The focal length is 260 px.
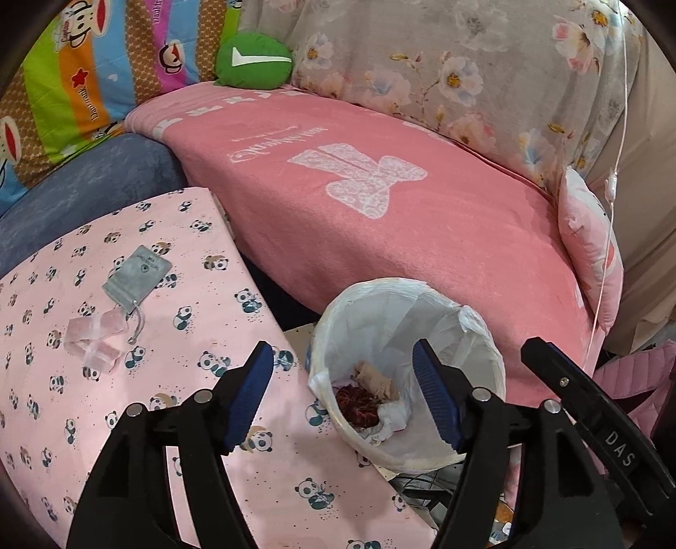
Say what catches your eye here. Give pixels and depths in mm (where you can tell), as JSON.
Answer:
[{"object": "clear plastic wrapper", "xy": [95, 344]}, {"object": "panda-print desk", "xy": [190, 485]}, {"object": "small grey pouch", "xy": [137, 275], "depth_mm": 271}, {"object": "dark red scrunchie", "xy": [357, 403], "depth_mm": 396}, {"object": "beige sock", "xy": [374, 378], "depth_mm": 428}, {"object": "pink blanket", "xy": [380, 220], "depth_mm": 382}]

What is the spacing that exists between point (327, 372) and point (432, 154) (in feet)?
2.067

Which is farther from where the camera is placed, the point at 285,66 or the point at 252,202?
the point at 285,66

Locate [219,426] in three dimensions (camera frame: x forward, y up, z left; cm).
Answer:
(6.6, -4.8, 4.0)

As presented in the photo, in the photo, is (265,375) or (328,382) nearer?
(265,375)

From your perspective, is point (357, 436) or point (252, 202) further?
point (252, 202)

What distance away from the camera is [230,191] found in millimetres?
452

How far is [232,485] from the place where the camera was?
0.539 ft

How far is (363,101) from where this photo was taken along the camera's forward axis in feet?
2.775

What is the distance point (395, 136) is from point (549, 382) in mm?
724

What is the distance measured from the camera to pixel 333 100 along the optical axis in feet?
2.815

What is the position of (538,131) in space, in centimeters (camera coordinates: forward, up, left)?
(55.8, 46.4, -62.3)

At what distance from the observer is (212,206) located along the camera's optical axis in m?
0.395

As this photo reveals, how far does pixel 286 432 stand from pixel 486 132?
941 millimetres

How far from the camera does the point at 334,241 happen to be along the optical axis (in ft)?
1.273

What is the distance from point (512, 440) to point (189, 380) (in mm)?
271

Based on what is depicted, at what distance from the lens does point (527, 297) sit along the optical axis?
0.353m

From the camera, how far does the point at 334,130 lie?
602 mm
